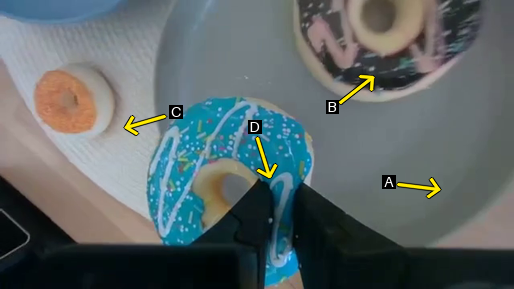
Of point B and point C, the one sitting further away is point C.
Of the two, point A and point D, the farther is point A.
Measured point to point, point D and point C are 0.138 metres apart.
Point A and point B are 0.082 metres apart.
